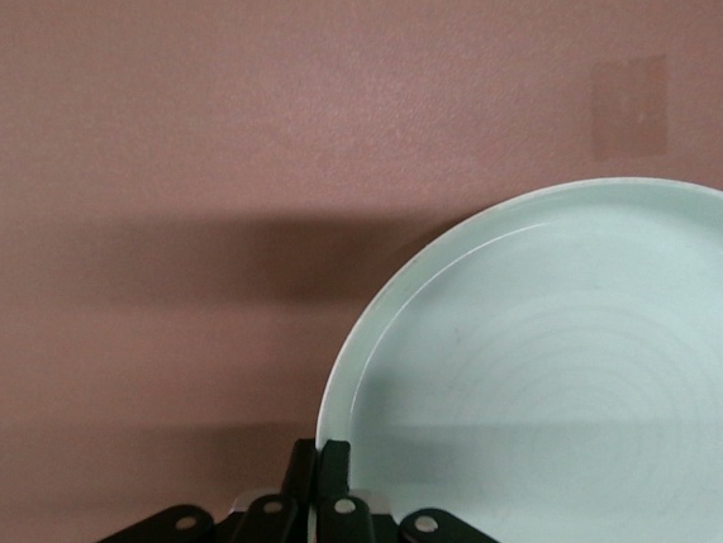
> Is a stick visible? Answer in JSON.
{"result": false}
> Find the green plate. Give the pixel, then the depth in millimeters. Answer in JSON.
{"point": [562, 381], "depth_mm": 164}
